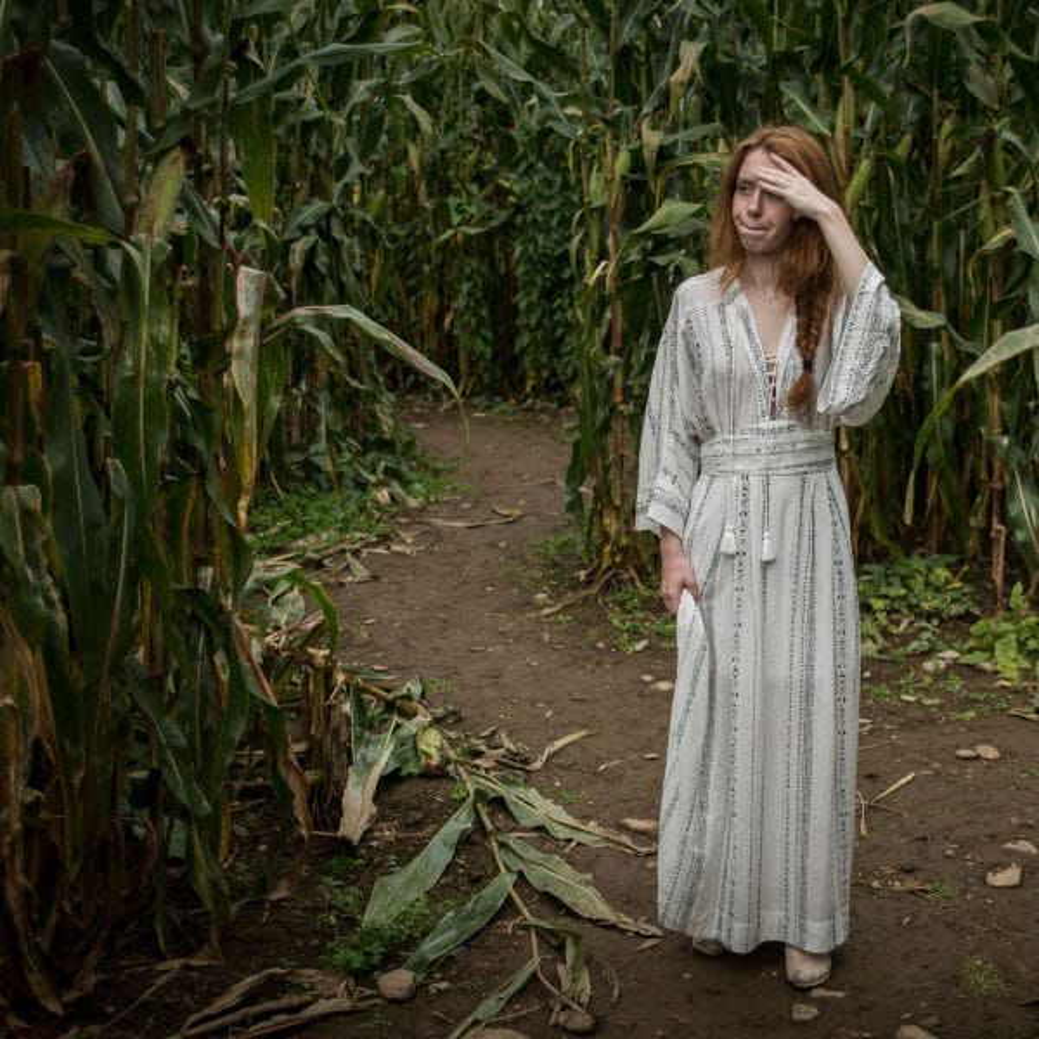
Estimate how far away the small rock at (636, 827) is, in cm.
392.0
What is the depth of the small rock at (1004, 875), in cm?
358.8
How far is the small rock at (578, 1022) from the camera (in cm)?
292.6
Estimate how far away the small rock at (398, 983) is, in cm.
300.6
